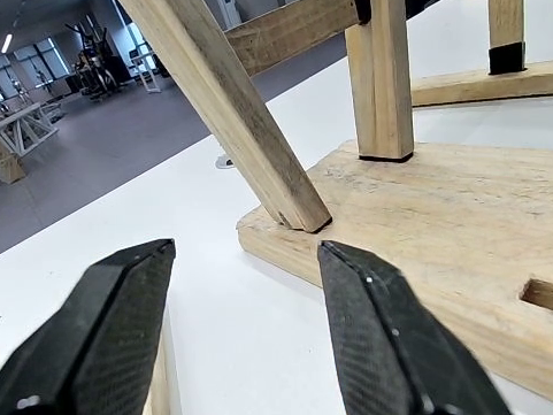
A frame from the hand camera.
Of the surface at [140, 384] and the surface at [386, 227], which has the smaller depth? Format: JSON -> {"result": "surface at [140, 384]"}
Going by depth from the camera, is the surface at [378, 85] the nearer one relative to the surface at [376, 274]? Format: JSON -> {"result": false}
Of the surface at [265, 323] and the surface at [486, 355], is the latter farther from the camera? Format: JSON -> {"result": false}
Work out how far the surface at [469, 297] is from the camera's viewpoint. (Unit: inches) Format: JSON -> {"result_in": 5.7}
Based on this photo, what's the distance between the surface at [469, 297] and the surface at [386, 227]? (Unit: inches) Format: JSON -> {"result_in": 2.5}
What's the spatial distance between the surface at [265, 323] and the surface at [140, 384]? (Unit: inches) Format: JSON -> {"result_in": 5.1}
